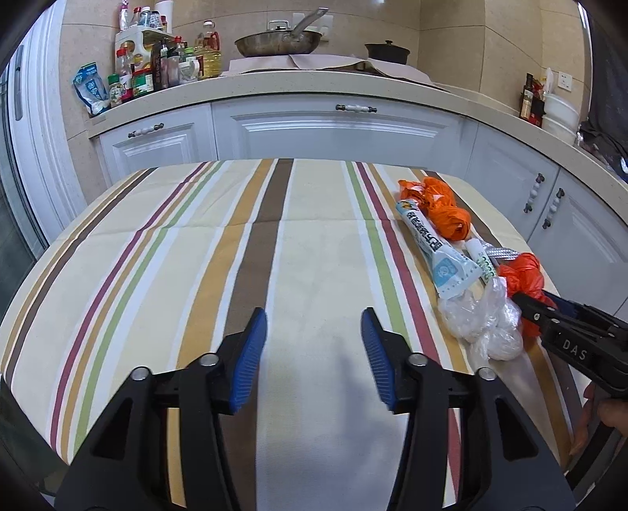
The distance from the camera to the spot at (485, 116) is 51.8 centimetres.
Looking at the spot at (199, 285) and the spot at (214, 62), the one further back is the spot at (214, 62).
The spot at (469, 177) appears at a camera distance of 68.6 centimetres.
The spot at (378, 109) sits 58.8 centimetres from the camera.
The additional distance from the camera to the spot at (257, 100), beyond the spot at (338, 377), is 38.5 centimetres.
The Euclidean distance from the spot at (485, 116) to the spot at (378, 109) measures 35.3 centimetres.
